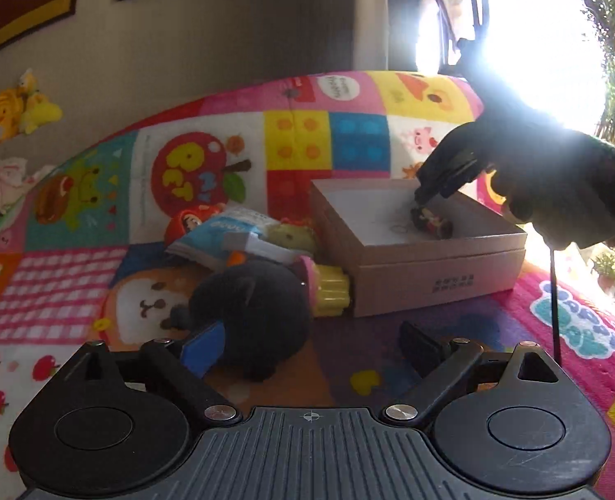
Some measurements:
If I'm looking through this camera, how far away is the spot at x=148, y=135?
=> 40.3cm
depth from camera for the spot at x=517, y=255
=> 27.2cm
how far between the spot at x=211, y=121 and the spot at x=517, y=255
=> 44.4cm
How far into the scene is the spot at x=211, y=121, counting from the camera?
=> 42.0cm
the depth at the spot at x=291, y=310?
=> 18.3cm
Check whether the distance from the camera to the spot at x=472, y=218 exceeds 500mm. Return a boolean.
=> false
